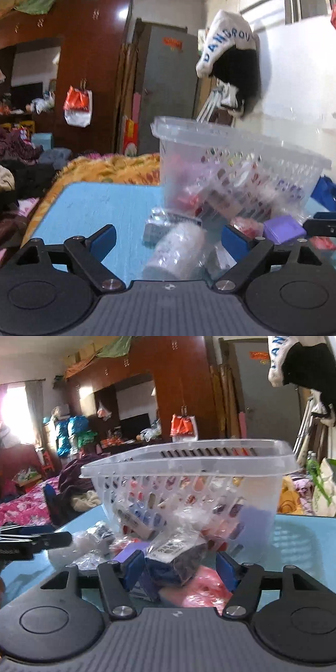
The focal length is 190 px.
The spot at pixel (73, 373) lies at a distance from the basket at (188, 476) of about 390.4 centimetres.
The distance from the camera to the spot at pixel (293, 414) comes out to 188.7 centimetres.
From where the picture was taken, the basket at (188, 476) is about 17.0 centimetres away.
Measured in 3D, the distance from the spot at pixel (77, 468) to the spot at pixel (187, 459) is 131.9 centimetres.
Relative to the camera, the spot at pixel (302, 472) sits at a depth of 129.4 centimetres.
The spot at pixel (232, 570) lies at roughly 9.3 centimetres from the camera.
